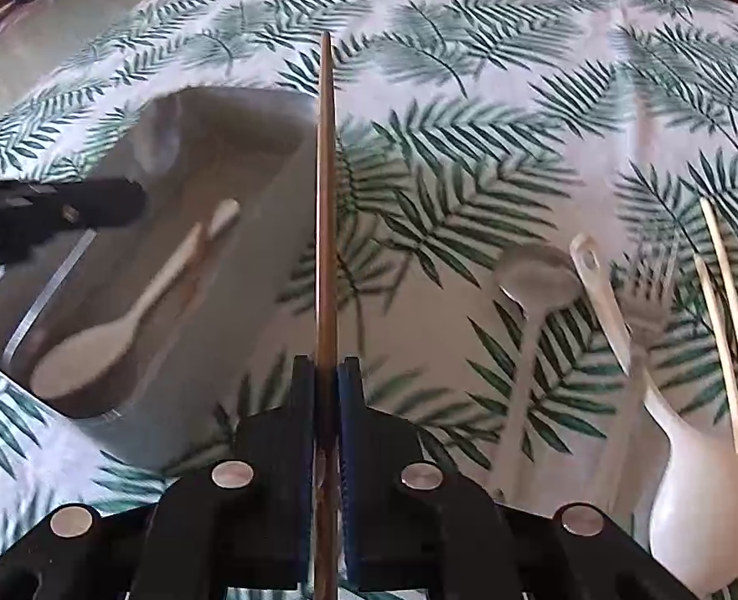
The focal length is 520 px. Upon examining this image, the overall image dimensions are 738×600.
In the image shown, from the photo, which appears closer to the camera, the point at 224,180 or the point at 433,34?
the point at 224,180

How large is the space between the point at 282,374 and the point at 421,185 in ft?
0.443

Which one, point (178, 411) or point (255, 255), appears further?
point (255, 255)

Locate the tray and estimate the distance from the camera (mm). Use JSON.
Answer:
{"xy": [261, 252], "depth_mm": 228}

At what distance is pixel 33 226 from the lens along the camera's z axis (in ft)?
0.403

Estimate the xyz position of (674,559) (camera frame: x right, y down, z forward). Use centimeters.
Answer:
(11.2, 9.7, 14.7)

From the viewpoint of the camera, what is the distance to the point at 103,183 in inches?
7.05

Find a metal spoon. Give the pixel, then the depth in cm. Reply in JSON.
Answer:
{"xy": [534, 286], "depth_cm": 24.3}

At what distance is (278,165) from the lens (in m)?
0.311

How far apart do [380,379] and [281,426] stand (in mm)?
130

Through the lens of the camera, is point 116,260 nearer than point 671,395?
No

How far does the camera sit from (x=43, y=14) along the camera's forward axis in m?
0.684

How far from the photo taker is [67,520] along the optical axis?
6.4 centimetres

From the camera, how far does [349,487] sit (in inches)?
3.24

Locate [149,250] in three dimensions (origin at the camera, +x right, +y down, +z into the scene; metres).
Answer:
(-0.130, -0.028, 0.286)

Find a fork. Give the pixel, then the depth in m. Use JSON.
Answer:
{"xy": [651, 294], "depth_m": 0.227}

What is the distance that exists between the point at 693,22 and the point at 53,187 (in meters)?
0.558

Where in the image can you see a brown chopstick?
(326, 185)

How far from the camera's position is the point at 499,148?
0.997 feet

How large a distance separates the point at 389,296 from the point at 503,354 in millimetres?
62

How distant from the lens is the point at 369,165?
307mm
